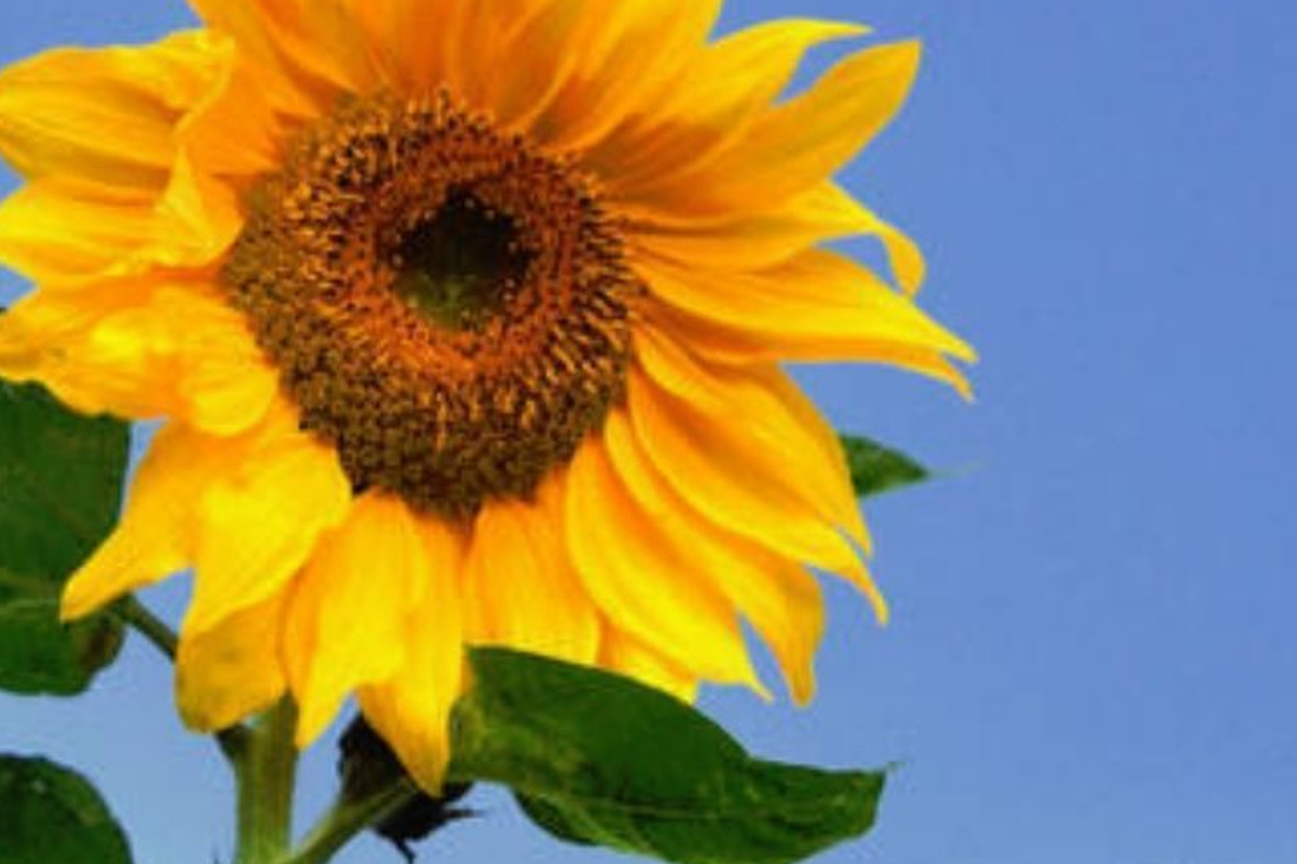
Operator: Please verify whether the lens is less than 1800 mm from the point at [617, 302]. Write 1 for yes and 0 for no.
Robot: 1
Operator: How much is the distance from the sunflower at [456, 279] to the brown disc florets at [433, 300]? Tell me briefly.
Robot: Roughly 7 mm.
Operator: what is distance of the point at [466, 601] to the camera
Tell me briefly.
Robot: Maybe 982 mm.
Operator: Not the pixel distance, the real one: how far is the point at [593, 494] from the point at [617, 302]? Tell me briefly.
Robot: Estimated: 39 mm.
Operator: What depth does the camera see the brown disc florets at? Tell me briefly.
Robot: Looks like 1025 mm.
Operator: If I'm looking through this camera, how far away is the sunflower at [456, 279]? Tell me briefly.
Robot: It's about 1028 mm away.
